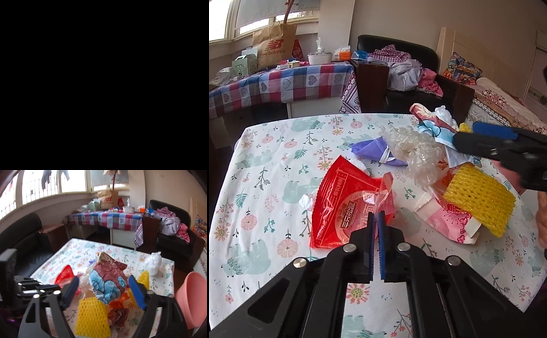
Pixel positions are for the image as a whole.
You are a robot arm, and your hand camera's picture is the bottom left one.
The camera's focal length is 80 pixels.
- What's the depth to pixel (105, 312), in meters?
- About 0.102 m
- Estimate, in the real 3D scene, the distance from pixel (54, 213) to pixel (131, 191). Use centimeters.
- About 138.1 cm
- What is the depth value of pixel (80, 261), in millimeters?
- About 306 mm
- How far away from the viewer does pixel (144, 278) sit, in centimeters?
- About 14.1 cm
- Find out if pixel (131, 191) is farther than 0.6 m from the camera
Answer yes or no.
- Yes
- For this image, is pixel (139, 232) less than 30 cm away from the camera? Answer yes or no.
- No
